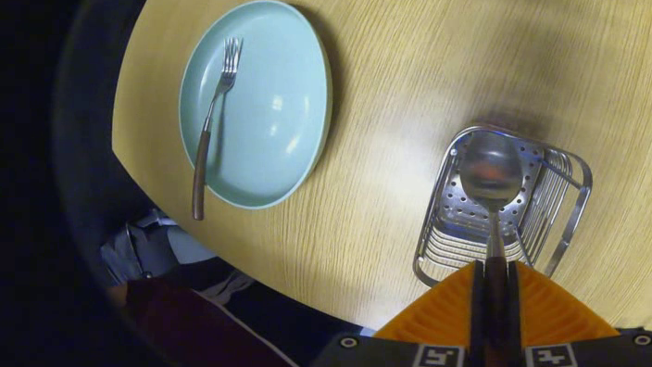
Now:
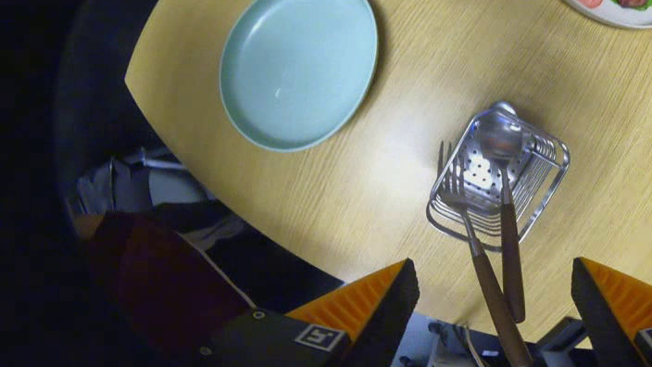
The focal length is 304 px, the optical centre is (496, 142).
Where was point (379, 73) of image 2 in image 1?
[339, 102]
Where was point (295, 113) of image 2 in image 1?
[262, 163]
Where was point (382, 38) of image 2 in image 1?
[335, 60]
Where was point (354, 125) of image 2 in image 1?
[326, 167]
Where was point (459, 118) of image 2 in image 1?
[445, 136]
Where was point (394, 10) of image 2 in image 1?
[343, 23]
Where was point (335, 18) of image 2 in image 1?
[278, 48]
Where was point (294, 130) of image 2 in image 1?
[266, 182]
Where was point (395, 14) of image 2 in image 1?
[346, 26]
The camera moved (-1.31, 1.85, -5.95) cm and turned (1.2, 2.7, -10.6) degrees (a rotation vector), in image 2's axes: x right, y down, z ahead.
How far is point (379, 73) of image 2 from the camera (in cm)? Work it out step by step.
Match in image 1: (339, 102)
Lens distortion: too large to triangulate
Estimated depth ~ 28.8 cm
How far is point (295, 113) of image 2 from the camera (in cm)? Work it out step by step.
Match in image 1: (262, 163)
Lens distortion: too large to triangulate
Estimated depth ~ 27.3 cm
